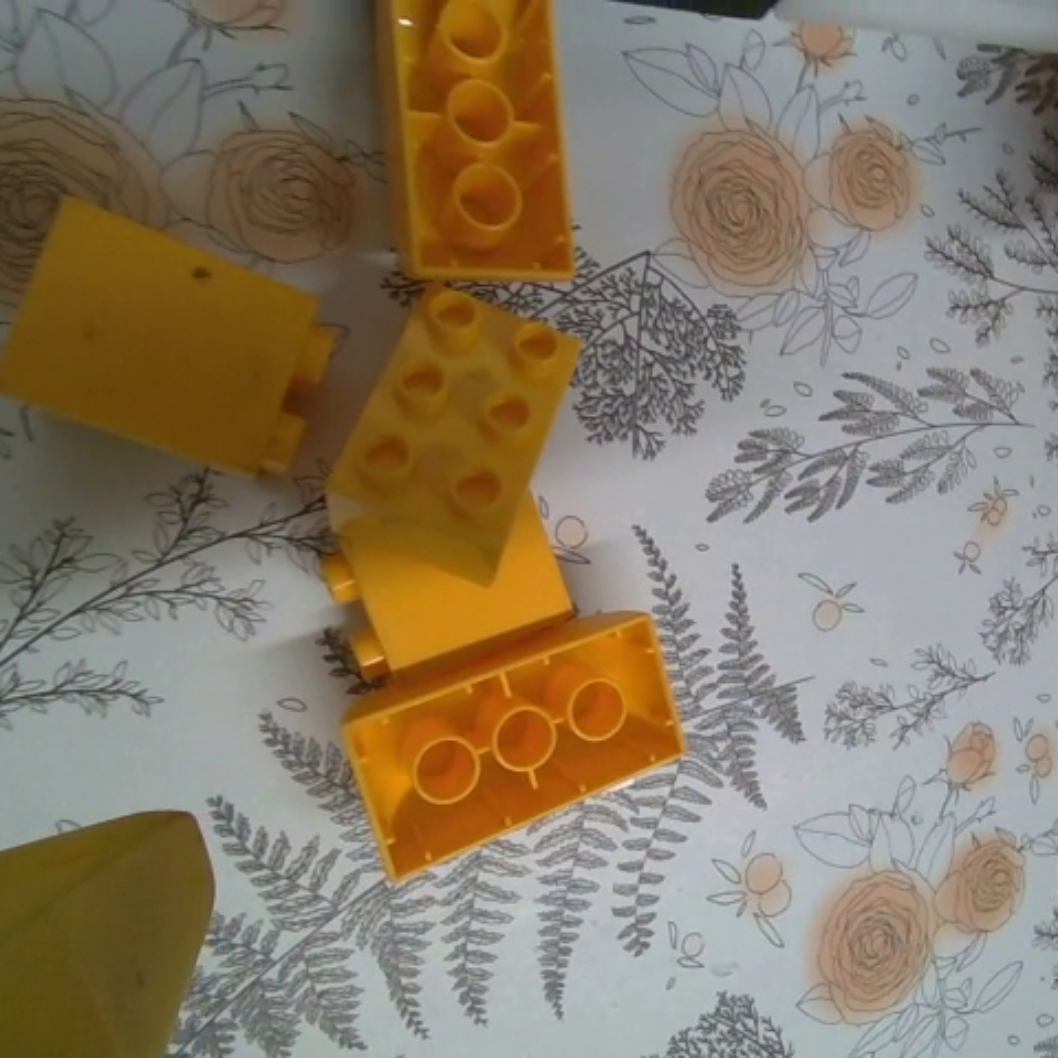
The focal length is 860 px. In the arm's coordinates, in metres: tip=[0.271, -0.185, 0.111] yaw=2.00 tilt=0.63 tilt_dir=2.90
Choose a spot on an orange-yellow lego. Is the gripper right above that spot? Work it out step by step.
Orange-yellow lego: pixel (148, 340)
Where the gripper would land: (462, 721)
Gap right in the image ≈ -0.052 m
Gap up in the image ≈ 0.066 m
Image right, in the arm's axes = (cos(yaw), sin(yaw)) = (cos(2.00), sin(2.00)) = (-0.416, 0.909)
Image up, in the arm's axes = (-sin(yaw), cos(yaw)) = (-0.909, -0.416)
Move = gap right × image right + gap up × image up = -0.052 × (-0.416, 0.909) + 0.066 × (-0.909, -0.416) = (-0.038, -0.075) m
Goal = tip + move = (0.271, -0.185) + (-0.038, -0.075) = (0.233, -0.260) m
Length of the move = √((-0.038)² + (-0.075)²) = 0.084 m
Lined up (within 0.02 m)? 0.084 ≥ 0.02, so no
